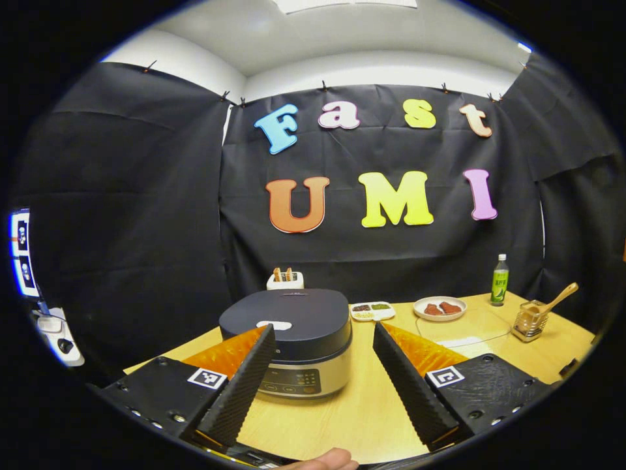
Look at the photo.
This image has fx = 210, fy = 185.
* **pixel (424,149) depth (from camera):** 820 millimetres
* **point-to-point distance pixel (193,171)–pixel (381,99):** 1079 millimetres
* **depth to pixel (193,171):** 860 millimetres
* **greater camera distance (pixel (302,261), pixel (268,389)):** pixel (302,261)
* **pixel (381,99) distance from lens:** 874 millimetres
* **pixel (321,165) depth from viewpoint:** 948 millimetres
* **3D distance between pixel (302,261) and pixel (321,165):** 518 millimetres
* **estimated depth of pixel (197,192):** 888 millimetres
